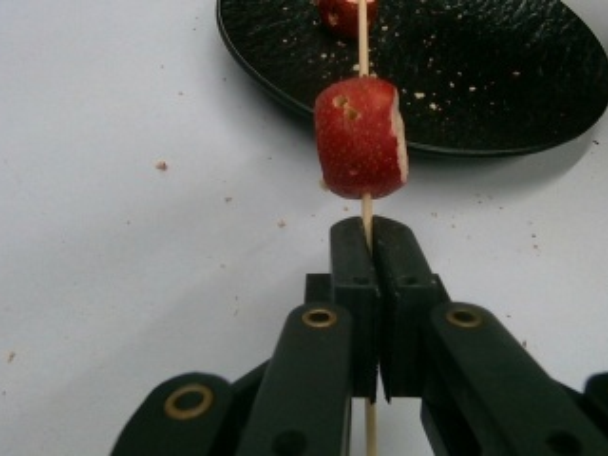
[request] Is the distance from the camera to the spot at (75, 179) smaller than the distance from the camera to the spot at (344, 314)? True or false?
[reply] false
[request] what is distance of the spot at (453, 369) to the camera
[reply] 6.0 cm
[request] Please report the distance between the lens and the spot at (126, 168).
[reply] 17.1 cm
[request] Can you tell how far the spot at (432, 65) is from the camera?
[reply] 21.7 cm
[request] For the log: distance between the spot at (75, 179) and the spot at (297, 82)?
[reply] 10.0 cm
